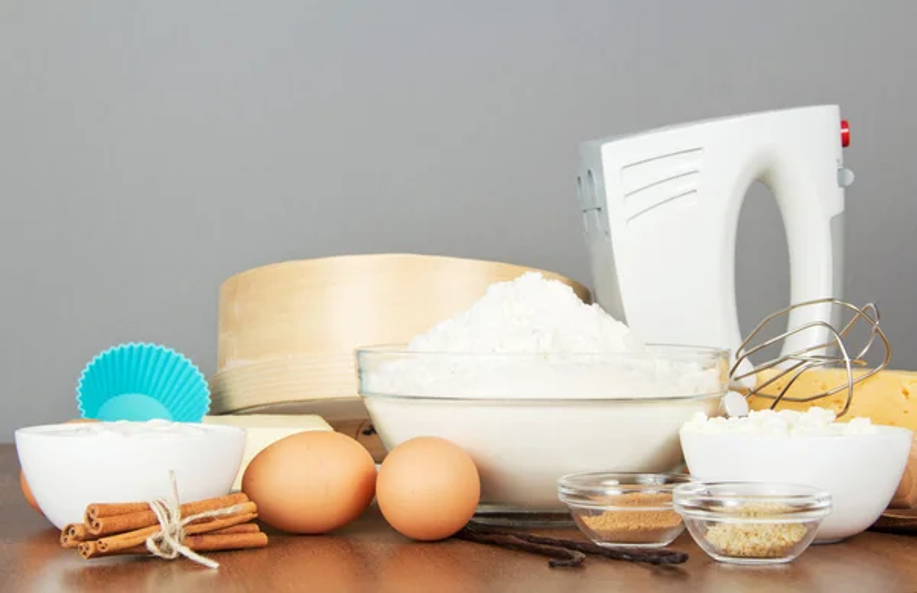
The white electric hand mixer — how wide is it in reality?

Around 145 mm.

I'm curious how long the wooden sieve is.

Around 213 mm.

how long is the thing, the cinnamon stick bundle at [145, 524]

Around 80 mm.

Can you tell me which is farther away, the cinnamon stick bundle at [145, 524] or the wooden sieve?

The wooden sieve.

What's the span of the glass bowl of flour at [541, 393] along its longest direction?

Around 158 mm.

